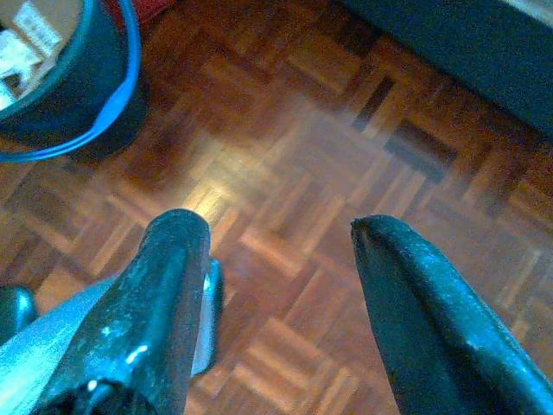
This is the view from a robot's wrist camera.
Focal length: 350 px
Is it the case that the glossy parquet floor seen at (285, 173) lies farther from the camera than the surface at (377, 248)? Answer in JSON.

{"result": true}

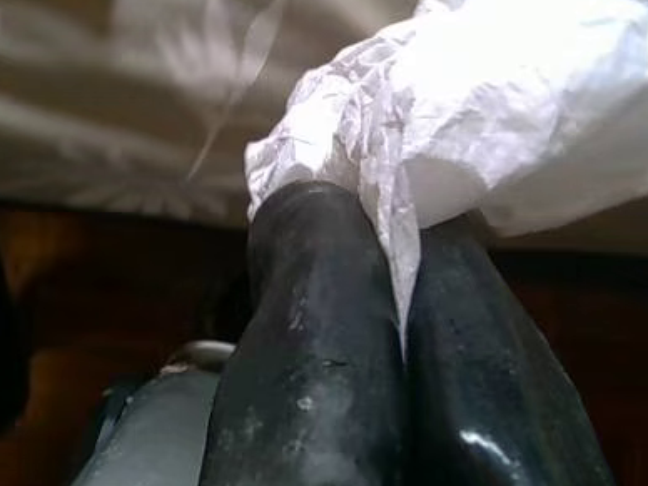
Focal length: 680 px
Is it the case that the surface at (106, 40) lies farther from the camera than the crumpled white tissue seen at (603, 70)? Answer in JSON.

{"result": true}

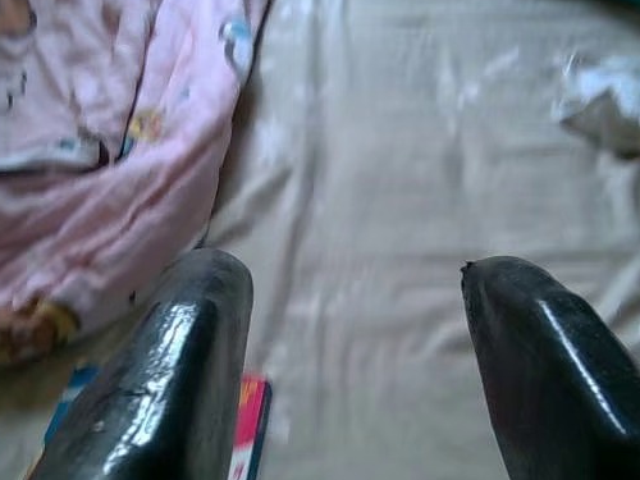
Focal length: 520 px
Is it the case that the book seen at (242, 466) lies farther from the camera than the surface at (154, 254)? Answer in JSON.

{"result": false}

